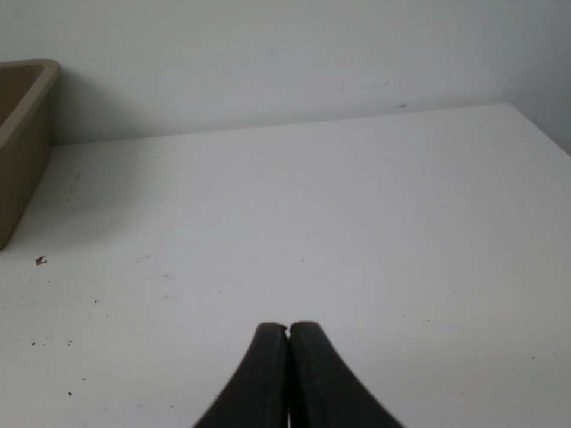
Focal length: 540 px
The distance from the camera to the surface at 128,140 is 580 millimeters.
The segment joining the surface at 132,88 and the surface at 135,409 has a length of 364 millimeters.
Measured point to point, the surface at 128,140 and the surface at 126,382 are 332 millimeters apart.
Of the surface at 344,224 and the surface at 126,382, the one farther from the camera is the surface at 344,224.
